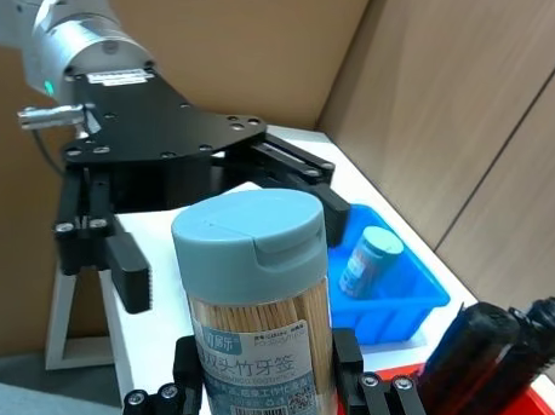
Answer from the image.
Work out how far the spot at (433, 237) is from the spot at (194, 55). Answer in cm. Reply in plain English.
As the crow flies, the spot at (433, 237) to the spot at (194, 55) is 49.8 cm.
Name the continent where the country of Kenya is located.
Kenya is located in Africa.
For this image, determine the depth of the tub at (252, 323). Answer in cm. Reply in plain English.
The tub at (252, 323) is at a depth of 12.7 cm.
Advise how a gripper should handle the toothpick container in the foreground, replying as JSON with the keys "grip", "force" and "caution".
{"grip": "close around the sides of the cylindrical body", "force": "gentle but firm", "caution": "keep it upright and avoid flipping the lid open so the toothpicks don't spill"}
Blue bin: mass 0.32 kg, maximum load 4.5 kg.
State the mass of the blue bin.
0.32 kg
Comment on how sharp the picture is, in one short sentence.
The image is somewhat soft, but the main objects are clear enough to recognise.
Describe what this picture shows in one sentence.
A container of toothpicks with a light blue lid is held between black gripper fingers, with another robot gripper, a white table and a blue bin holding a similar container behind it.
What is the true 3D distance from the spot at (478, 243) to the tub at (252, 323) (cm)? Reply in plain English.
The real-world distance between the spot at (478, 243) and the tub at (252, 323) is approximately 63.0 cm.
